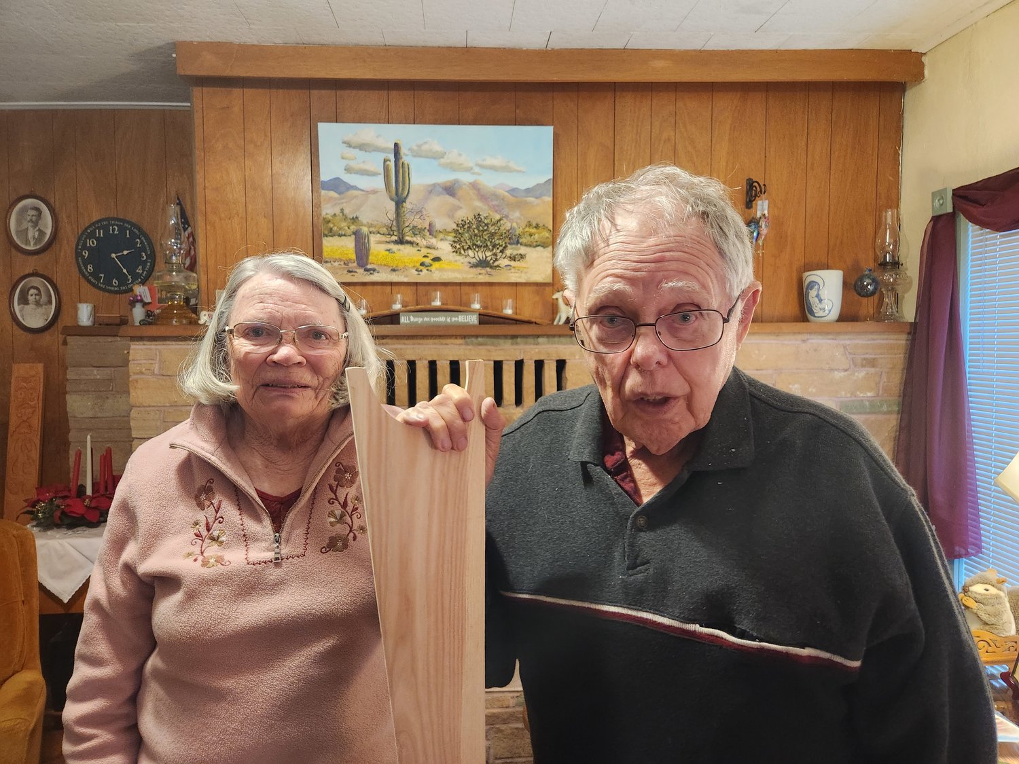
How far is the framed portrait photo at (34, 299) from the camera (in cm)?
318.7
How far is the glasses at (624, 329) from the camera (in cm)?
64.3
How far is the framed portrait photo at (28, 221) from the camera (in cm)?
316.4
